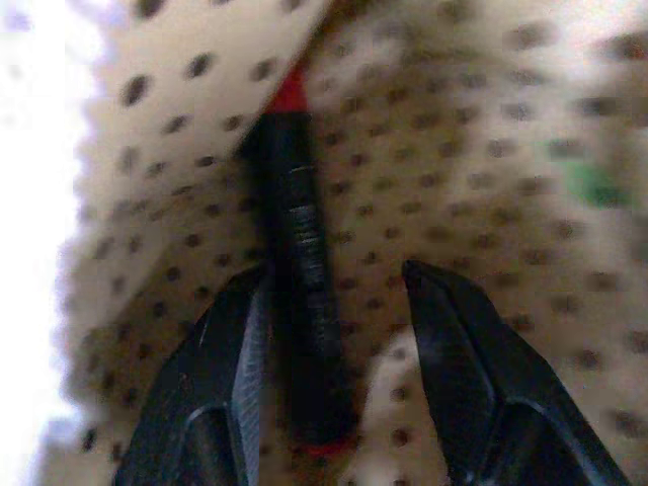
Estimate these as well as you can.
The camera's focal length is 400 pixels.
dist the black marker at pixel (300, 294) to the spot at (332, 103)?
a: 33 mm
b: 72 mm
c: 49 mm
c
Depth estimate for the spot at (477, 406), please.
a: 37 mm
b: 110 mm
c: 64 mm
c
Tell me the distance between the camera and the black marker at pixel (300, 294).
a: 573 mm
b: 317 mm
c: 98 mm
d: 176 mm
c
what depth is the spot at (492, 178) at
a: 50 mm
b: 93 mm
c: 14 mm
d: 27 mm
b
